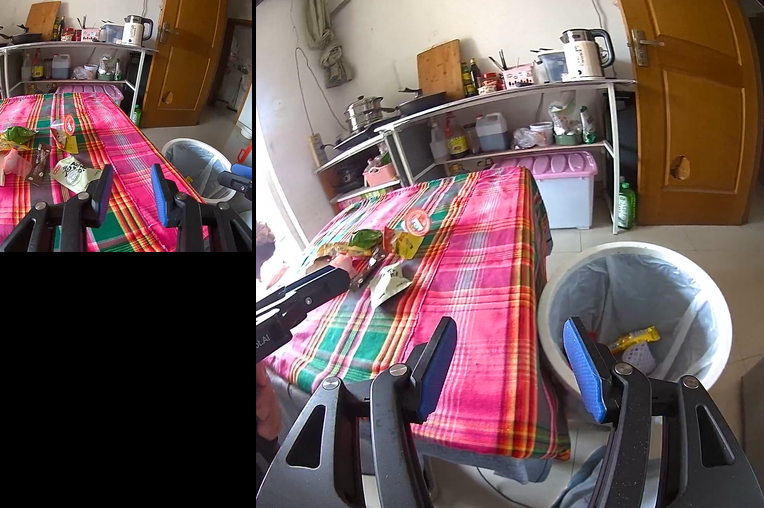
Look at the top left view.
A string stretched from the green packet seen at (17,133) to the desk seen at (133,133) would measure 0.261 m.
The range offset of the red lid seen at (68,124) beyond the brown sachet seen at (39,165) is 0.091 m.
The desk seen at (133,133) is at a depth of 0.342 m.
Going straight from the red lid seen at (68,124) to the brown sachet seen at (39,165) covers 0.115 m.
